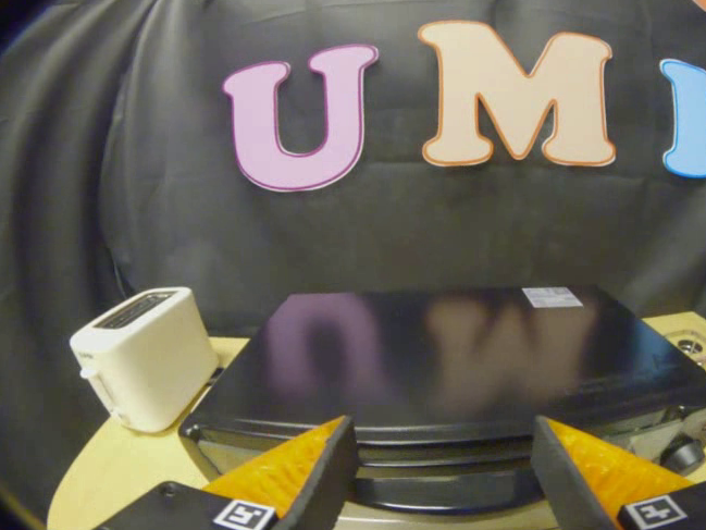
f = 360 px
Query: Distance of the spot at pixel (205, 262) from the lens?
1) 2404 millimeters
2) 705 millimeters
3) 1302 millimeters
4) 4438 millimeters
Result: 2
Query: I'm trying to tell which is farther from the camera, the spot at pixel (199, 346) or the spot at pixel (369, 185).
1) the spot at pixel (199, 346)
2) the spot at pixel (369, 185)
Result: 2
Query: Report the point-to-point distance between the spot at pixel (205, 262) and the spot at pixel (250, 212).
1) 164 millimeters
2) 86 millimeters
3) 311 millimeters
4) 591 millimeters
Result: 1
Query: Estimate how far from the lens the spot at pixel (330, 503) is.
1) 67 millimeters
2) 47 millimeters
3) 134 millimeters
4) 95 millimeters
Result: 4
Query: Please estimate how far the spot at pixel (622, 344) lies from the spot at pixel (576, 350).
1) 125 millimeters
2) 39 millimeters
3) 22 millimeters
4) 70 millimeters
Result: 2
Query: How far off is the spot at pixel (622, 344) from whoever took this picture?
1) 185 millimeters
2) 96 millimeters
Result: 1
Query: Depth order question: does the spot at pixel (250, 212) come after the spot at pixel (576, 350) going away from the camera?
1) No
2) Yes
Result: 2
Query: Distance from the spot at pixel (199, 346) to the spot at pixel (369, 185)?
1) 101 millimeters
2) 160 millimeters
3) 253 millimeters
4) 401 millimeters
Result: 4
